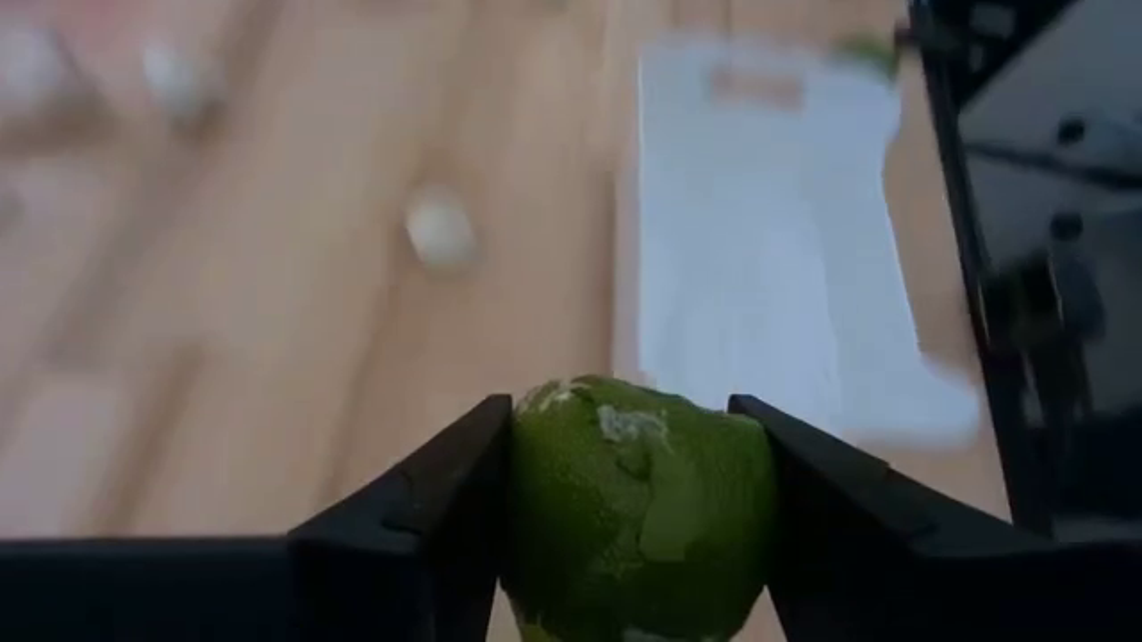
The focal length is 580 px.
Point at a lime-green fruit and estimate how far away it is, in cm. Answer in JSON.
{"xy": [645, 484], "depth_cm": 7.8}
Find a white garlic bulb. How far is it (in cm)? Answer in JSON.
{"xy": [438, 223], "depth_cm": 30.1}
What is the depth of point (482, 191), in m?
0.327
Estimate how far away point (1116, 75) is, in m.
1.862
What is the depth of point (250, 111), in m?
0.327
